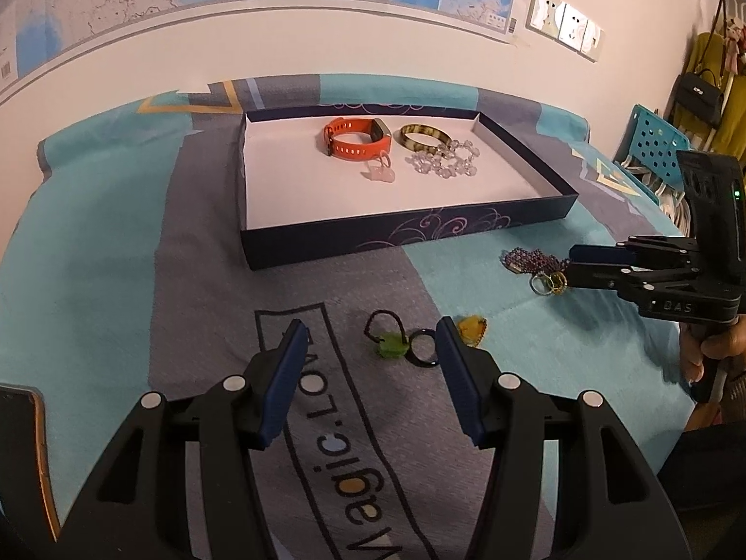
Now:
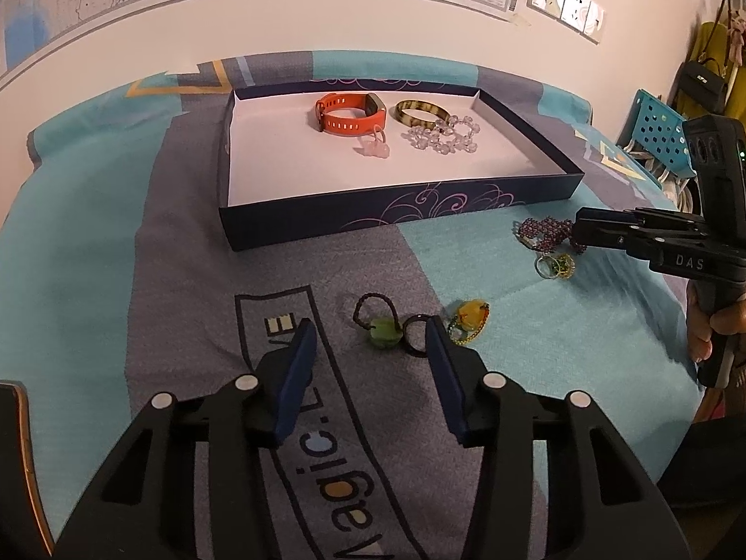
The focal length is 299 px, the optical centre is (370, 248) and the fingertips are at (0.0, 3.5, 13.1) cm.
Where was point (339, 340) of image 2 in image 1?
[351, 352]
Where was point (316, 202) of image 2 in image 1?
[329, 227]
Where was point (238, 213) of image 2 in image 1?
[256, 236]
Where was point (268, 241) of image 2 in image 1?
[284, 261]
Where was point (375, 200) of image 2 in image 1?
[382, 224]
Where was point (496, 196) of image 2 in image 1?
[494, 219]
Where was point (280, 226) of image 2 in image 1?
[296, 247]
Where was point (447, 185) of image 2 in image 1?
[448, 210]
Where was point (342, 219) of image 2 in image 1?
[352, 242]
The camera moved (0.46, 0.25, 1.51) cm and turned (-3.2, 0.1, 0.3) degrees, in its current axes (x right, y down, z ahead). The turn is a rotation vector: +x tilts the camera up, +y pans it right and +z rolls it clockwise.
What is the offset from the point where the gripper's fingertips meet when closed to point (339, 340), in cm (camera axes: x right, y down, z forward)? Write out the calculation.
Same point in image 1: (351, 352)
Lens distortion: small
Without the rotation = (351, 352) rotated by (3.2, -0.1, -0.3) degrees = (351, 334)
Parallax in x = 351 - 339 = 12 px
Pixels from centre = 351 - 370 = -19 px
Depth = (focal length × move right - pixels from centre × move ahead) / parallax = (299 × 0.46 - (-19) × 1.51) / 12 = (137.54 - (-28.69)) / 12 = 166.23 / 12 = 13.9 cm
Right of the camera = (x - centre x) × depth / focal length = (339 - 370) × 13.9 / 299 = -1.4 cm
Down from the camera = (y - centre y) × depth / focal length = (340 - 248) × 13.9 / 299 = 4.3 cm
From the fingertips = (right, down, depth) - fingertips = (-1.4, 4.3, 13.9) - (0.0, 3.5, 13.1) = (-1.4, 0.8, 0.8) cm
If I closed now, would that point be between the fingertips? maybe
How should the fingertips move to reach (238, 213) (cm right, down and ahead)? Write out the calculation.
Same point in image 1: (256, 236)
Lens distortion: too large to triangulate
Depth by eye ≈ 13.7 cm
Right of the camera ≈ -6.6 cm
Down from the camera ≈ -1.7 cm
From the fingertips = (right, down, depth) - fingertips = (-6.6, -1.7, 13.7) - (0.0, 3.5, 13.1) = (-6.6, -5.2, 0.6) cm
If I closed now, would that point be between the fingertips? no
